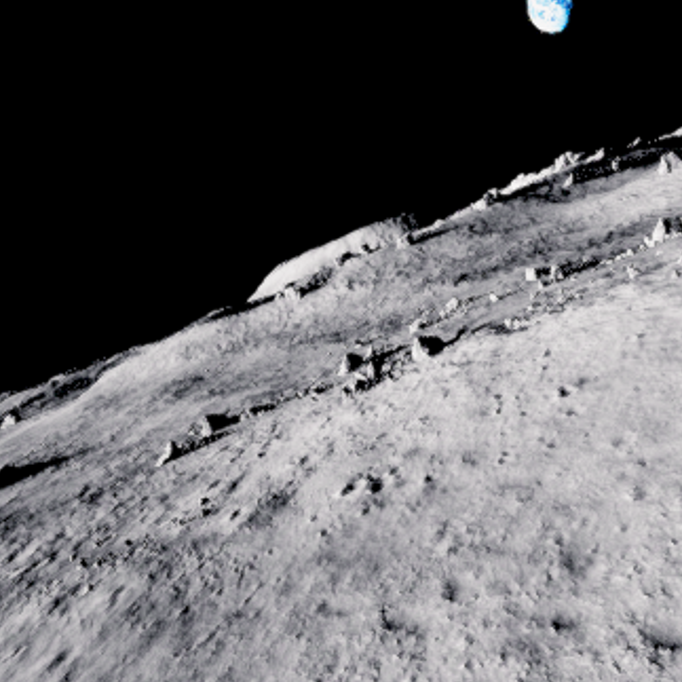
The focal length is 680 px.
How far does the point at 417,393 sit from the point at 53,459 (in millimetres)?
57964

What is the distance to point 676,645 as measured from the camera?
22.7 feet

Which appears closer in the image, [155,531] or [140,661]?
[140,661]

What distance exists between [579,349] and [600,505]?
934 centimetres

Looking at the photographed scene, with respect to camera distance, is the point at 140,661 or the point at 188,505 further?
the point at 188,505

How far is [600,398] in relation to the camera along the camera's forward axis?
49.1ft

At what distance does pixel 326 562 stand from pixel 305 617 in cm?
203

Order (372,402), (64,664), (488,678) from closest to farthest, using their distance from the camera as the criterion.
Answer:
(488,678)
(64,664)
(372,402)

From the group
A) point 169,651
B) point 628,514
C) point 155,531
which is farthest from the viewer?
point 155,531

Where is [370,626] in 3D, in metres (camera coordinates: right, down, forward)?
(0.46, 4.57, 10.17)

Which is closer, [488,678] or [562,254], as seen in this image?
[488,678]

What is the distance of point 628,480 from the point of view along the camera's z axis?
35.6ft

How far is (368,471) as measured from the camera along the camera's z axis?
18.1 metres

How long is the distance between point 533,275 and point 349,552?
49563 mm

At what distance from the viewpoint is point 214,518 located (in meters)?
20.9

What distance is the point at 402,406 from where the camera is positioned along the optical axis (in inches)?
942

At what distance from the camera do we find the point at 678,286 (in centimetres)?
1987

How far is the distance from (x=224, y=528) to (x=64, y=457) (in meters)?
56.8

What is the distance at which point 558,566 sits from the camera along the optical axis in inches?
370

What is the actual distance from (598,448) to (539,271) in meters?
49.1

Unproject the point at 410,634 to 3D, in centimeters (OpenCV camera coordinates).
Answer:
(103, 438, 943)

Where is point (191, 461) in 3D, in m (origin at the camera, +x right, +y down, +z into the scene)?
(-8.39, 6.95, 37.21)

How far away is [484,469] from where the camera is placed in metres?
14.2
